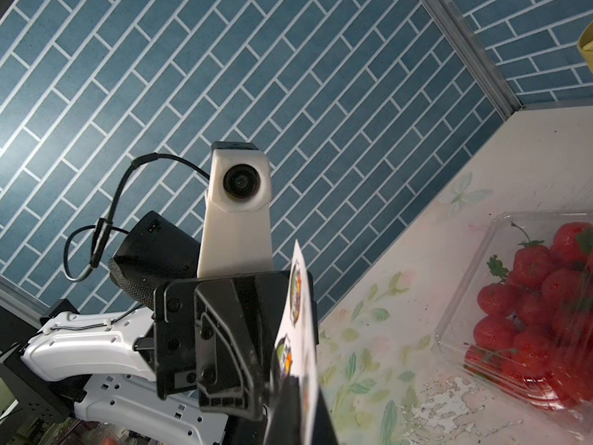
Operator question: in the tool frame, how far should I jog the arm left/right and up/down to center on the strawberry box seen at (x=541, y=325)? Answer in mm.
right by 240 millimetres, down by 141 millimetres

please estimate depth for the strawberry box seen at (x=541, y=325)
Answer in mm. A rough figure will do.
302 millimetres

